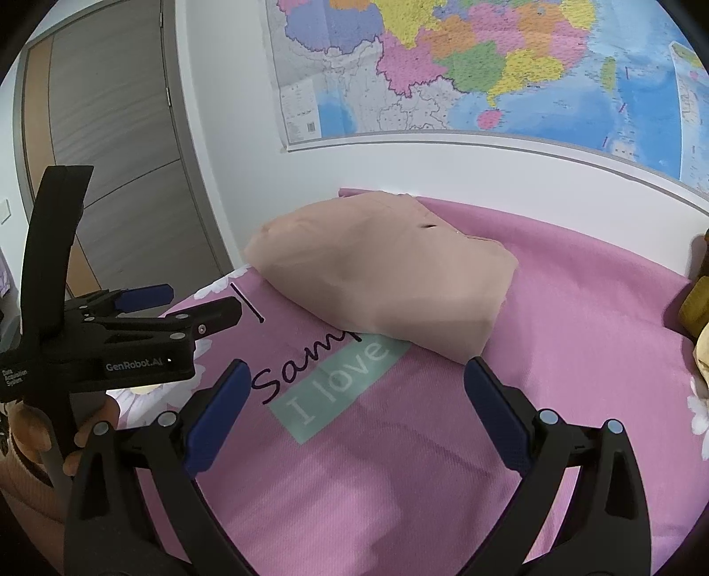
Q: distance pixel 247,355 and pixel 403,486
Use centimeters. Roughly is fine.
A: 20 cm
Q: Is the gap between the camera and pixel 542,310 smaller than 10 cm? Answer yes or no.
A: no
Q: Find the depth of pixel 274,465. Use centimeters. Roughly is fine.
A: I'd estimate 16 cm.
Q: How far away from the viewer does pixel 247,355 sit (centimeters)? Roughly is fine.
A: Around 26 cm.
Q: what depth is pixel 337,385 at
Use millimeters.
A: I'd estimate 212 mm.
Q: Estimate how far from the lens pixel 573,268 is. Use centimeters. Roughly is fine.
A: 26 cm, roughly.
